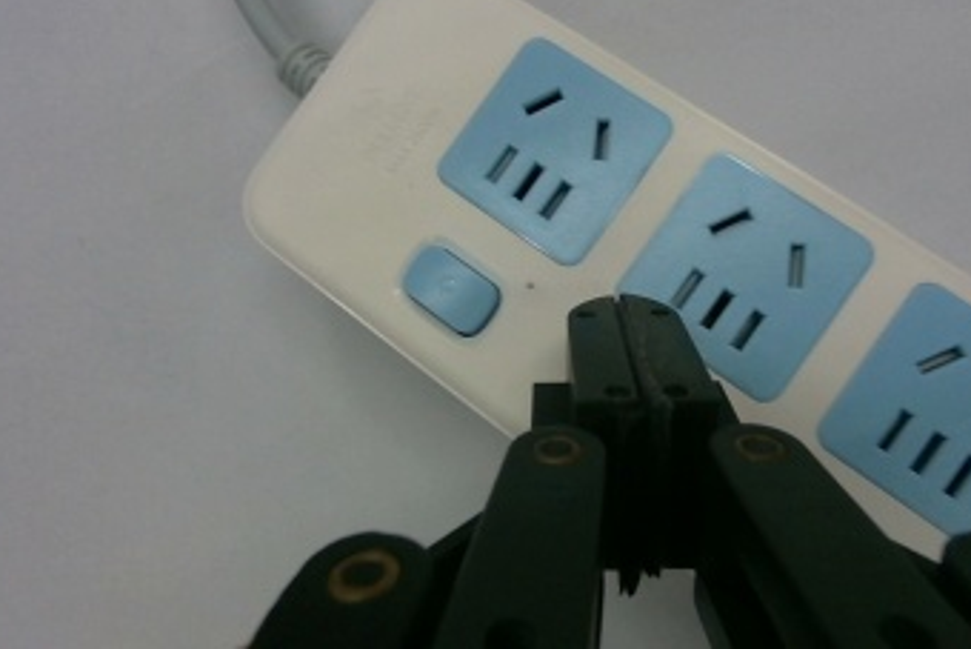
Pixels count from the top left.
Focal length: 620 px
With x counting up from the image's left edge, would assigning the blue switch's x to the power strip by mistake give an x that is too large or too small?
too small
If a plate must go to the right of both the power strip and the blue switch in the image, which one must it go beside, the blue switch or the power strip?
the power strip
